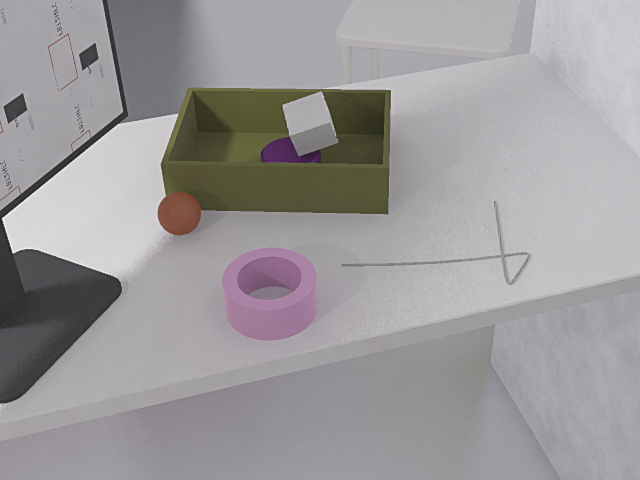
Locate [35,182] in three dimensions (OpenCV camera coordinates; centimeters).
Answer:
(-32.4, -6.5, 105.7)

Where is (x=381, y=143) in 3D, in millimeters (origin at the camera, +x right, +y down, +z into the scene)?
(91, -143, 1373)

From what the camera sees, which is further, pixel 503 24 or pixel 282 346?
pixel 503 24

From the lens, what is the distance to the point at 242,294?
105.8 centimetres

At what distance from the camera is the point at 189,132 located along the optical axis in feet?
4.44

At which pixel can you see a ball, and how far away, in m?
(179,213), 1.184 m

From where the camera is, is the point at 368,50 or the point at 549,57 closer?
the point at 549,57

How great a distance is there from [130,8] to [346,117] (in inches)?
95.41

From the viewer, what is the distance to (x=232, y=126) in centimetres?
140.1

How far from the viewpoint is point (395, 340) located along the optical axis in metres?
1.08

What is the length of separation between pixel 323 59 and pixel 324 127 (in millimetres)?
2003

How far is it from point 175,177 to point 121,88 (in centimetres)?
14.1

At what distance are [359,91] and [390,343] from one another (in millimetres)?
431

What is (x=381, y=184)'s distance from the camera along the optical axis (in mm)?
1214

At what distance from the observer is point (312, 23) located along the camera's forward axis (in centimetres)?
342.1

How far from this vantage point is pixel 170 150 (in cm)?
124.4

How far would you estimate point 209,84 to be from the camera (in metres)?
3.09

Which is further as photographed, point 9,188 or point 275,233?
point 275,233
